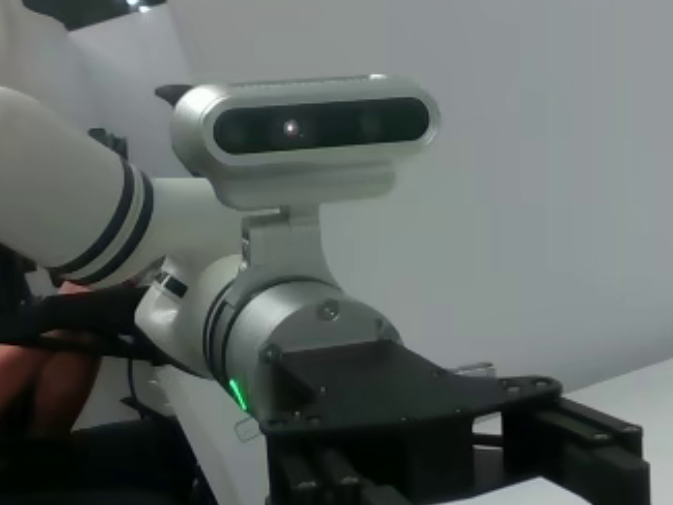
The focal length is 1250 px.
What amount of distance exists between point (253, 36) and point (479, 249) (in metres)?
0.208

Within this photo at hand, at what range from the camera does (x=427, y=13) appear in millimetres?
827

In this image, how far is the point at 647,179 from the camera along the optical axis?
0.848 meters

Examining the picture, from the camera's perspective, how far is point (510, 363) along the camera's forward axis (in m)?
0.860

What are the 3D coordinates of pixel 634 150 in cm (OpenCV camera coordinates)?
(20.3, -7.0, 84.6)

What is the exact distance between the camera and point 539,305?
857mm

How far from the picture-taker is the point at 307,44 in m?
0.826

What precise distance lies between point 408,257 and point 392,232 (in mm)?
21

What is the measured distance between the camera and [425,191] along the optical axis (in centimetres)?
84.3

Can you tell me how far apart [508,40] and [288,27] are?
146mm

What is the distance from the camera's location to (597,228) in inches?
33.53

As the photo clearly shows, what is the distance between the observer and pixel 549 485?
669 millimetres

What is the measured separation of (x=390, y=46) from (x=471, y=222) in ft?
0.427

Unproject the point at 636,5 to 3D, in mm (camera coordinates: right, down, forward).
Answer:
(201, -166, 832)

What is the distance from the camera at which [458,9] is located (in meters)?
0.827

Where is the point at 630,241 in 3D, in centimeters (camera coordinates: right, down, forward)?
(20.2, -0.8, 85.4)

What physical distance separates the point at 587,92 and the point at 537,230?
99 mm

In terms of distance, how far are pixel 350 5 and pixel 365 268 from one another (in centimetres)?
17.5
